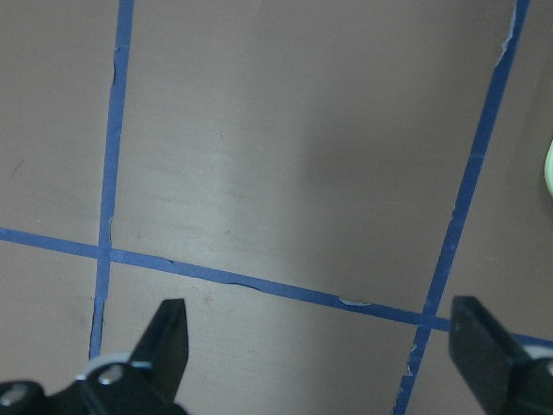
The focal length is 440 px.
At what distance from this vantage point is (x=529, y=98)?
0.885 feet

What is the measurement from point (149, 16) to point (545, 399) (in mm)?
288

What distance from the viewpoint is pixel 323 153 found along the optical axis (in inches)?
11.51

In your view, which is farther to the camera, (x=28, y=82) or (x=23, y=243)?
(x=23, y=243)

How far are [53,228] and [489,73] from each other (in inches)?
12.52

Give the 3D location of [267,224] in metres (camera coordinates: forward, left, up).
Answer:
(0.308, 0.006, -0.012)

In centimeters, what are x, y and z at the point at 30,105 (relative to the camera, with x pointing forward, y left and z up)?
(30.6, 17.0, 7.0)

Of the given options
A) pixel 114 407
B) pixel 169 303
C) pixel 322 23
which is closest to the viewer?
pixel 114 407

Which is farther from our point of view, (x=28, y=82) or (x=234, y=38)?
(x=28, y=82)

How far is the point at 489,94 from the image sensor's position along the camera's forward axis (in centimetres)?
27.2

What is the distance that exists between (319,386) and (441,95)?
227 millimetres

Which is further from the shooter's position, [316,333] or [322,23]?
[316,333]

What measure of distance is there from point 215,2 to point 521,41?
19.0 cm

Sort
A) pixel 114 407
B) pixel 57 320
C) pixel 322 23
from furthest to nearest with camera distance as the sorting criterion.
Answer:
pixel 57 320 → pixel 322 23 → pixel 114 407

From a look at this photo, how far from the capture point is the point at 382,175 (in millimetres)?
292

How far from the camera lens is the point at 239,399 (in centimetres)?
34.5

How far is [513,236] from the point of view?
0.956ft

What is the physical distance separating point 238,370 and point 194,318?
0.174 feet

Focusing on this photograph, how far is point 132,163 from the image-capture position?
0.31 m

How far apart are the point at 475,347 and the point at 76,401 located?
0.10 m

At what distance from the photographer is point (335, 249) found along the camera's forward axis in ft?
1.01

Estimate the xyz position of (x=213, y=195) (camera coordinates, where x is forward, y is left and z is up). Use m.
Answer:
(0.308, 0.044, 0.009)

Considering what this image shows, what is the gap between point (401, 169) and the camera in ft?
0.95
